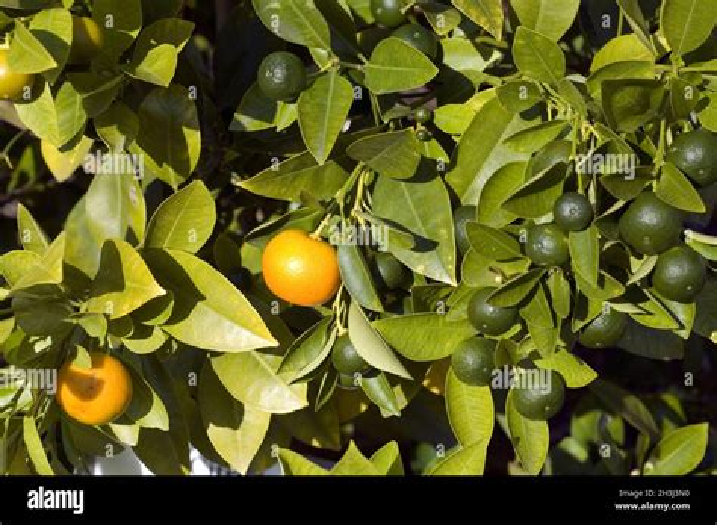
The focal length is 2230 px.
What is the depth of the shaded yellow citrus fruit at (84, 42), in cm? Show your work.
Edges: (82, 16), (82, 63)
Physical size ≈ 2.4 cm
Size in pixels = 63 − 16 = 47 px
Distance = focal length × physical size / size in pixels = 2230 × 2.4 / 47 = 113.9 cm
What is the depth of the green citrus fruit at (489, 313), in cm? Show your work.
Edges: (471, 296), (510, 329)
Physical size ≈ 2.6 cm
Size in pixels = √((510 − 471)² + (329 − 296)²) = 51 px
Distance = focal length × physical size / size in pixels = 2230 × 2.6 / 51 = 113.7 cm
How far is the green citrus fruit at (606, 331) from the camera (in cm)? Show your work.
Edges: (586, 347), (625, 314)
Physical size ≈ 2.6 cm
Size in pixels = √((625 − 586)² + (347 − 314)²) = 51 px
Distance = focal length × physical size / size in pixels = 2230 × 2.6 / 51 = 113.7 cm
